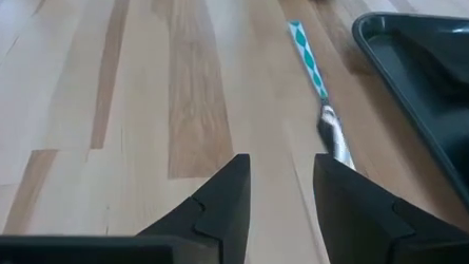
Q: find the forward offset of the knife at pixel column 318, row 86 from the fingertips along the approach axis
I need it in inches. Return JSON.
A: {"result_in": 8.0}
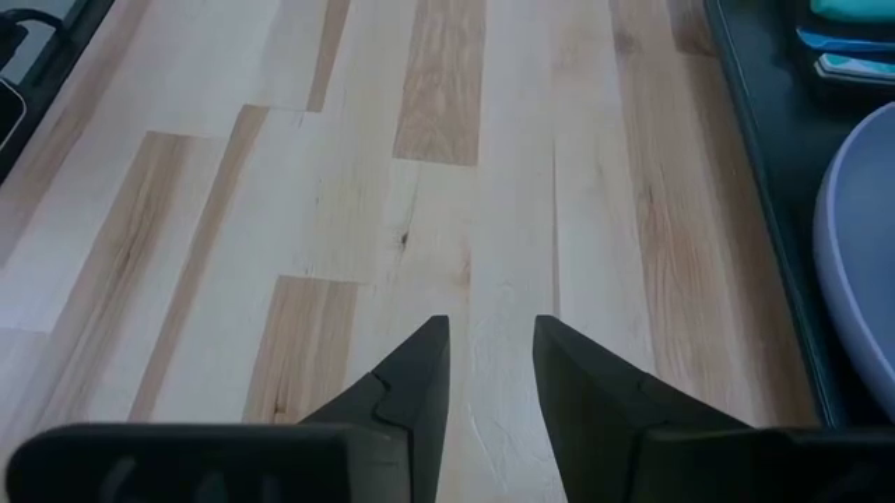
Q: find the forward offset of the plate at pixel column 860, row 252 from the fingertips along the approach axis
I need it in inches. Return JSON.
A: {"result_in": 4.7}
